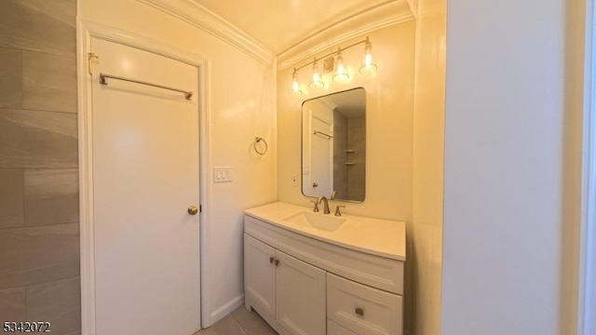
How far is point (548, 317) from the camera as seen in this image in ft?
0.95

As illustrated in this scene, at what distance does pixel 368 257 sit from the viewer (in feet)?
3.46

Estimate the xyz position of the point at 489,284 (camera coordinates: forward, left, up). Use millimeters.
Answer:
(309, -282, -172)

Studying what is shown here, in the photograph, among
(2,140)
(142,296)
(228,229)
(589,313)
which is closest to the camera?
(589,313)

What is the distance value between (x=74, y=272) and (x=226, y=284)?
98 centimetres

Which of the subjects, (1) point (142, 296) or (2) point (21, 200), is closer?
(2) point (21, 200)

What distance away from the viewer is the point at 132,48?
1.30 meters

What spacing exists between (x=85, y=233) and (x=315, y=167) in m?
1.62

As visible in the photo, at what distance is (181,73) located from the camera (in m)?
1.52

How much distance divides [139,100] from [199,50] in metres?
0.60

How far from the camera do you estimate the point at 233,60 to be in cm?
185

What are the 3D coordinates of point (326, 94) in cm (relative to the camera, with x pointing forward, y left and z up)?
(188, -25, 66)

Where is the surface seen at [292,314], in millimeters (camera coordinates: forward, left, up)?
(1381, 34, -967)

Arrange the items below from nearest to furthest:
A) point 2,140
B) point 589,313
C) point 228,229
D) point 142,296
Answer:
1. point 589,313
2. point 2,140
3. point 142,296
4. point 228,229

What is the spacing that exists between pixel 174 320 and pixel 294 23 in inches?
97.0

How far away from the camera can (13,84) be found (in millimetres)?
1012

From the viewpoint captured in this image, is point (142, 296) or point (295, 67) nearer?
point (142, 296)

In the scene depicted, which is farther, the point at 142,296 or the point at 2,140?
the point at 142,296

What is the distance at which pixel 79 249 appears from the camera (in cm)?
114

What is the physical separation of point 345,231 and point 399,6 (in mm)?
1587

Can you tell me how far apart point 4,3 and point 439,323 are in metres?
2.05

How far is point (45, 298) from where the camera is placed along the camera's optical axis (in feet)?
3.54

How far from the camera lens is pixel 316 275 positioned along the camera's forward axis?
125cm
